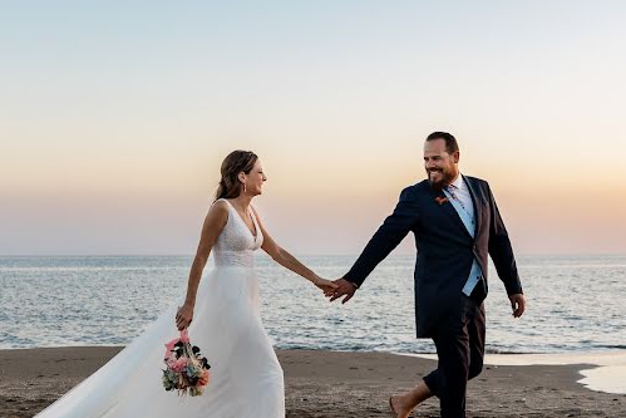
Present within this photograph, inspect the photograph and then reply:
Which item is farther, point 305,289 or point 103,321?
point 305,289

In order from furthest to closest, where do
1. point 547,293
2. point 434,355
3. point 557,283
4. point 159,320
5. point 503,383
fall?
point 557,283, point 547,293, point 434,355, point 503,383, point 159,320

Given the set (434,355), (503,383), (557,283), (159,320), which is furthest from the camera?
(557,283)

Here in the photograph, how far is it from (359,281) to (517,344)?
48.8 feet

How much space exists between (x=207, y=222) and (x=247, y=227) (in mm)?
312

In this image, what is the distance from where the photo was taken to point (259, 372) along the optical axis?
6.33m

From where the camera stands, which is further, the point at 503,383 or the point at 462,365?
the point at 503,383

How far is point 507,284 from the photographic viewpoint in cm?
695

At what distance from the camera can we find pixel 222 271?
645cm

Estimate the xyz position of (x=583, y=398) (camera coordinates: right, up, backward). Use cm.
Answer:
(314, -219, -1108)

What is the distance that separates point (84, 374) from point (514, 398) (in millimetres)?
6797

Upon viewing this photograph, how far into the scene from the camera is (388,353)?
1783 cm

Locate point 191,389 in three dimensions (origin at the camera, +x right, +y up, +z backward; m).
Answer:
(-0.78, -1.16, -6.12)

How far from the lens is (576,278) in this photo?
69.4 meters

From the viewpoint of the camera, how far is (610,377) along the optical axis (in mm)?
14114

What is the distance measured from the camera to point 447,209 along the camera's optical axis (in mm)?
6702

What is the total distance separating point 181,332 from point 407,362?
10.3 m

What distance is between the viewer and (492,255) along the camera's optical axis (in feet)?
23.0

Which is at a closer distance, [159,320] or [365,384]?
[159,320]

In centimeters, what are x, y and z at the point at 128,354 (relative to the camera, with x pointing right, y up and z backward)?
(-128, -101, -658)

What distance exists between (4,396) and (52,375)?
9.24 ft

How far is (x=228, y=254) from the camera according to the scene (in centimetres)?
644

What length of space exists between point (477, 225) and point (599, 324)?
70.3 feet
